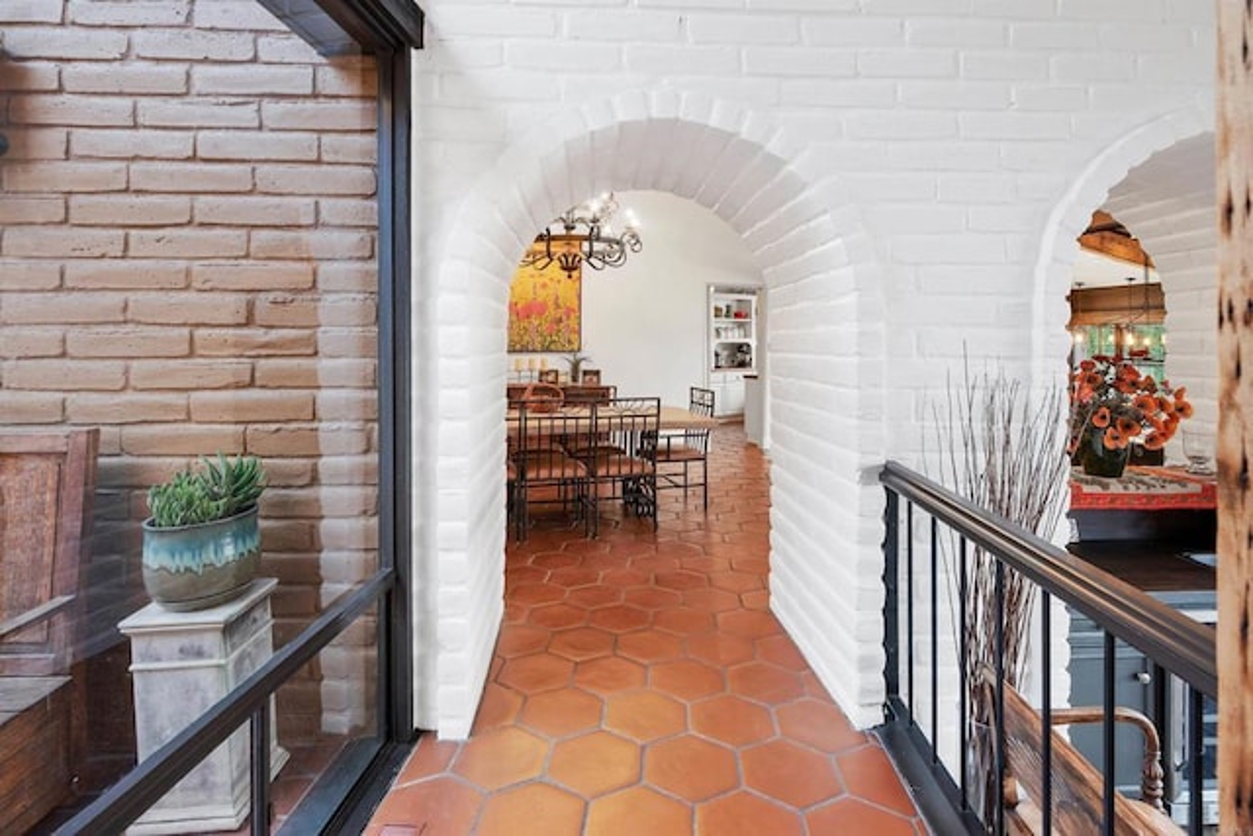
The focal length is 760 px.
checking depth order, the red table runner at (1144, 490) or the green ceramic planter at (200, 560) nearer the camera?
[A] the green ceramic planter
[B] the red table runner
A
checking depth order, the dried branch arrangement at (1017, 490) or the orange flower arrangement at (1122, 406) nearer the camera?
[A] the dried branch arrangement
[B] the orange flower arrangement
A
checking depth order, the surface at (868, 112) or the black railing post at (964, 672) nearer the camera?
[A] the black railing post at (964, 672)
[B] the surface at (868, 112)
A
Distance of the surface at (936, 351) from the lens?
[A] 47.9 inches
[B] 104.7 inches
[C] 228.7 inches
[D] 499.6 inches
B
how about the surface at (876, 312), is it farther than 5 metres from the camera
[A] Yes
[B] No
B
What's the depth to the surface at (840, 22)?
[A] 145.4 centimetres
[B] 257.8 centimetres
B
